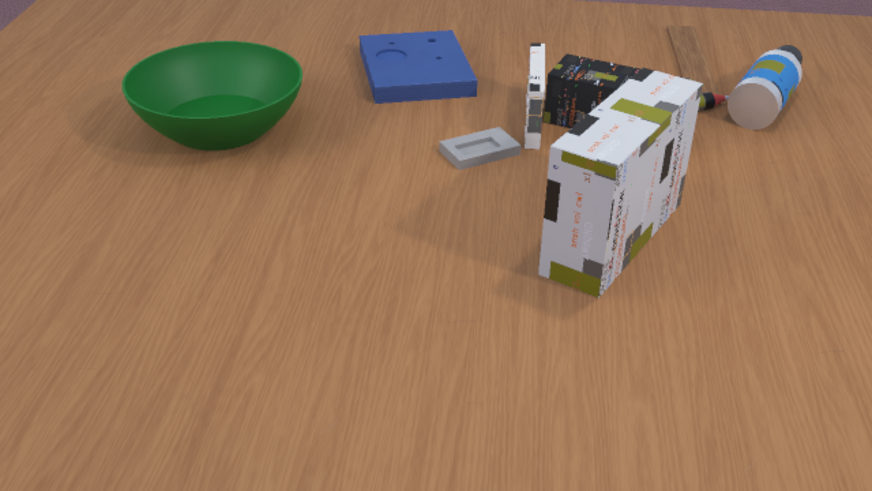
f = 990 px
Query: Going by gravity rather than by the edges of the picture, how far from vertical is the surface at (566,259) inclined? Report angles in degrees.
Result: 0
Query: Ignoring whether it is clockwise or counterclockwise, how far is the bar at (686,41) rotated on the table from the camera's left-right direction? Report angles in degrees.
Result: 86
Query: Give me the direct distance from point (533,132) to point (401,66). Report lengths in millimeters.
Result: 187
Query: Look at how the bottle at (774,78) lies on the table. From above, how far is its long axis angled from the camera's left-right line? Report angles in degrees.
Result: 59
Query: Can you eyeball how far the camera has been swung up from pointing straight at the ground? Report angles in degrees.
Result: 55
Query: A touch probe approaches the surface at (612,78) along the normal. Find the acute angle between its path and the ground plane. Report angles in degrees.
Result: 90
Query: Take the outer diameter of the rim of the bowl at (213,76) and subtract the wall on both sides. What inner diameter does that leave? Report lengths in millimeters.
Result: 160
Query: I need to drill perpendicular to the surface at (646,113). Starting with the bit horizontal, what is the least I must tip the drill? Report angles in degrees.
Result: 90
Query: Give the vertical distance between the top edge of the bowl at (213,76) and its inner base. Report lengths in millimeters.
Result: 44
